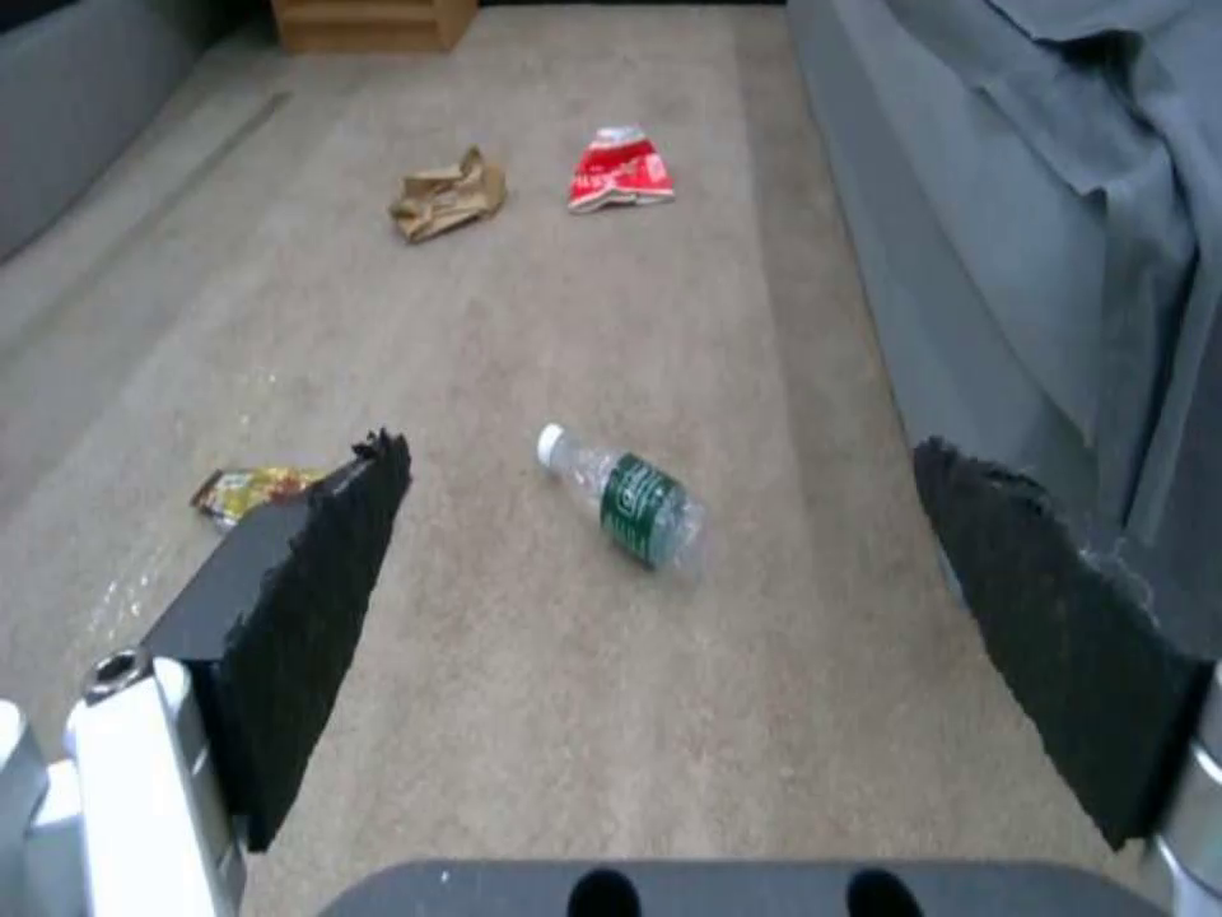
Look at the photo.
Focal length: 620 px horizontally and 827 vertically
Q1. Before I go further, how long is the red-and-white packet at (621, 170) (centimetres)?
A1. 14.7 cm

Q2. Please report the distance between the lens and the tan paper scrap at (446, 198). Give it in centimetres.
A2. 92.6 cm

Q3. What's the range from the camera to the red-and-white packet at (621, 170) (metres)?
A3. 0.980 m

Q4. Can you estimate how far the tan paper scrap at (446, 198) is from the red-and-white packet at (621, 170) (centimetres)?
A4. 27.5 cm

